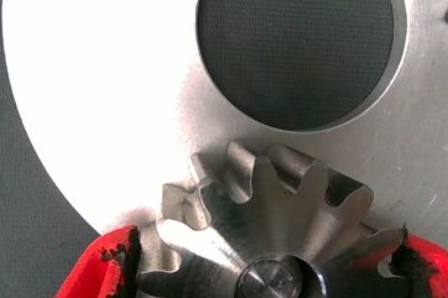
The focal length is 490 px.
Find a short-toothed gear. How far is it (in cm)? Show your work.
Position in the image: (274, 281)
Edge pixels: (139, 279), (407, 288)
Size in pixels = √((407 - 139)² + (288 - 279)²) = 268 px
True size ≈ 4.8 cm
Distance = focal length × true size / size in pixels = 490 × 4.8 / 268 = 8.8 cm
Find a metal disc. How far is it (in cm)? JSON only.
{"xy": [118, 95], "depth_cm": 11.2}
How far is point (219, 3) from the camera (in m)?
0.117
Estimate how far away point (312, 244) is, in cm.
8.2
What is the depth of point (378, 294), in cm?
8.6
